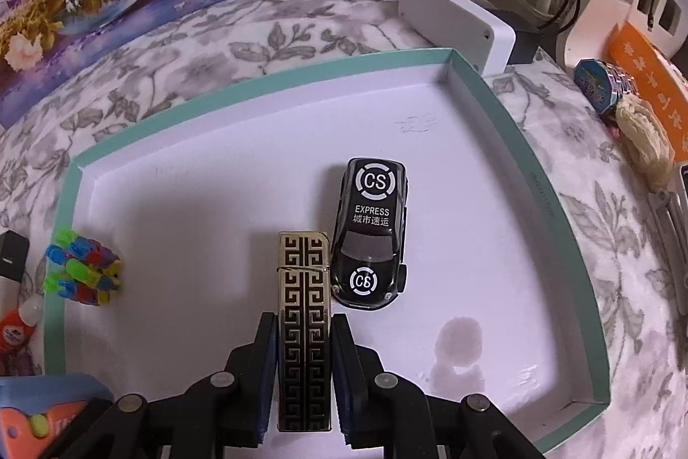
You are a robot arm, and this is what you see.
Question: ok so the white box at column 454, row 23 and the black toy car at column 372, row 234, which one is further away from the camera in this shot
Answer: the white box

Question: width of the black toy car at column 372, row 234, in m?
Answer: 0.031 m

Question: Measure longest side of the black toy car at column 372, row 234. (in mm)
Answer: 68 mm

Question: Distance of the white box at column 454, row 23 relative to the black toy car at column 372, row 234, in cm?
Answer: 19.0 cm

